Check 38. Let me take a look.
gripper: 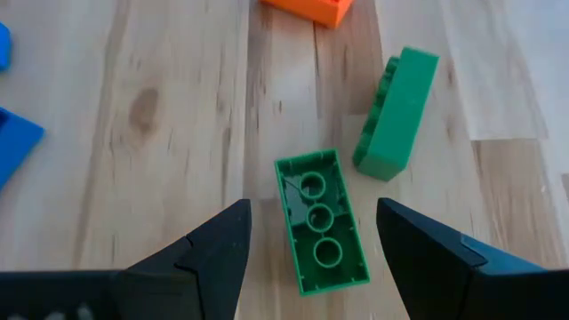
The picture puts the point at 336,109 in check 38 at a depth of 0.174 m.
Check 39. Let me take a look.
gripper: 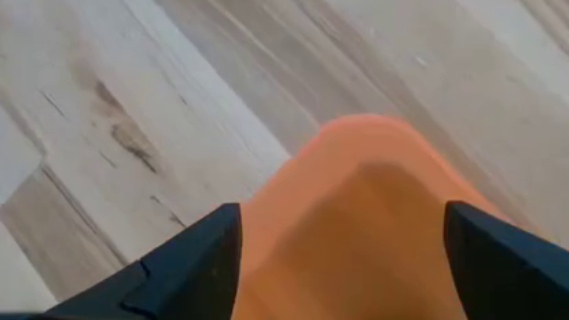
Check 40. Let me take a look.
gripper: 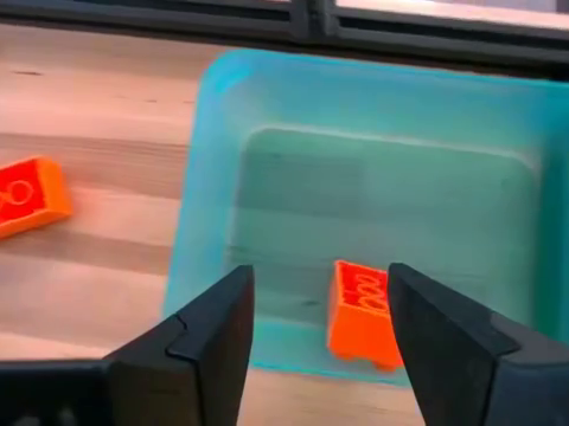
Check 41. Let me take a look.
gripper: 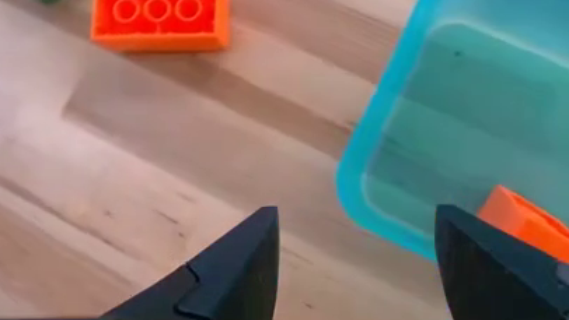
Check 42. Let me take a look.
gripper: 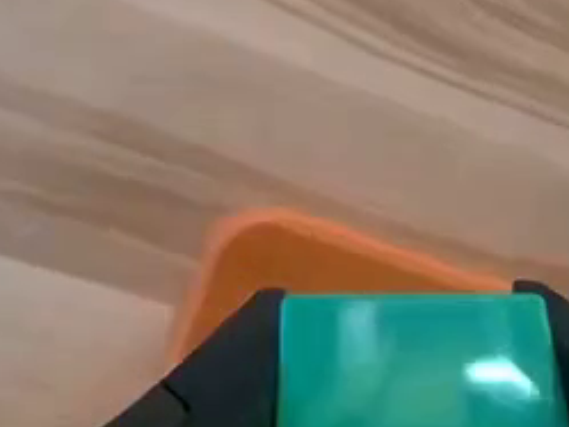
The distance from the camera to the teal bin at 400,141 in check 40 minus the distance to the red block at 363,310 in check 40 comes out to 0.059 m.
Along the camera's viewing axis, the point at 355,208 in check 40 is 0.220 m out.
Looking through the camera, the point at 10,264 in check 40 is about 0.222 m away.
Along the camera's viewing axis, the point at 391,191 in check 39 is 0.173 m out.
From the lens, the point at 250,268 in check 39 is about 0.189 m away.
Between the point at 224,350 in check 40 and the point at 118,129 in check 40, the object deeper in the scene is the point at 118,129 in check 40.
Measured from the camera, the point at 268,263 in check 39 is 0.187 m away.
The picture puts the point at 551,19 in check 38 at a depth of 0.188 m.
